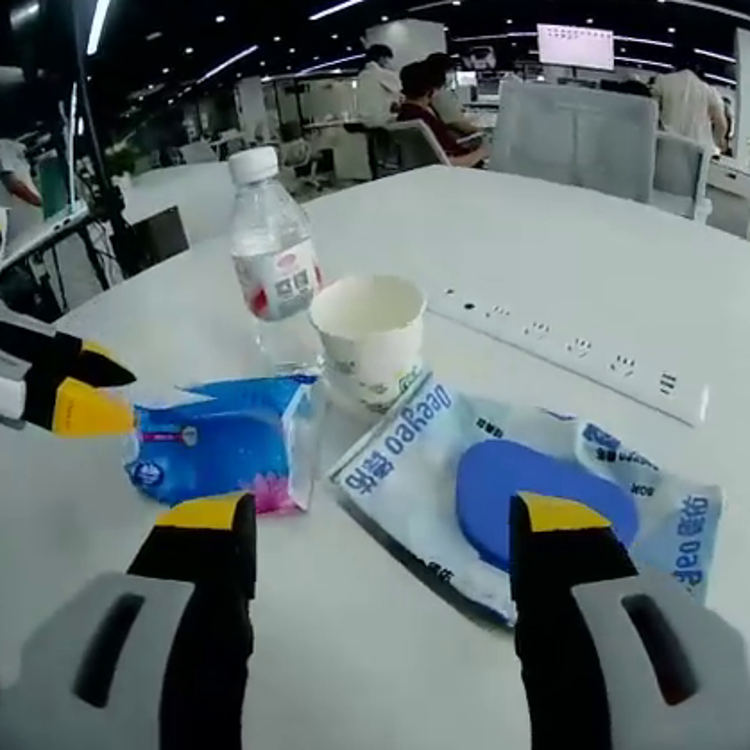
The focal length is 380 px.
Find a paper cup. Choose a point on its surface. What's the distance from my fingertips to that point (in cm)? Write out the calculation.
Where the fingertips would meet: pixel (403, 485), depth ≈ 12.8 cm
Paper cup: pixel (364, 315), depth ≈ 26.1 cm
Forward = object depth − fingertip depth = 26.1 − 12.8 = 13.3 cm
Right of the fingertips ≈ -1.7 cm
Down from the fingertips ≈ -6.6 cm
Total distance = √(forward² + right² + down²) = √(13.3² + (-1.7)² + (-6.6)²) = 14.9 cm
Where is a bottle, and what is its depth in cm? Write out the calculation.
Pixel: (272, 247)
Opposite edges: (237, 269), (314, 252)
Span in pixels = √((314 − 237)² + (269 − 252)²) = 79 px
Real span ≈ 5.6 cm
Distance = focal length × real span ÷ span in pixels = 380 × 5.6 ÷ 79 = 26.9 cm
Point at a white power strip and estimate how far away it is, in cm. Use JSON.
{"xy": [654, 385], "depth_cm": 24.8}
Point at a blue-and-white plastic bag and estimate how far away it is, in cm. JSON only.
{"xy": [400, 471], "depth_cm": 21.1}
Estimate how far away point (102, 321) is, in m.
0.450
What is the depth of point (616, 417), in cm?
23.1
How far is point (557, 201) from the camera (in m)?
0.662
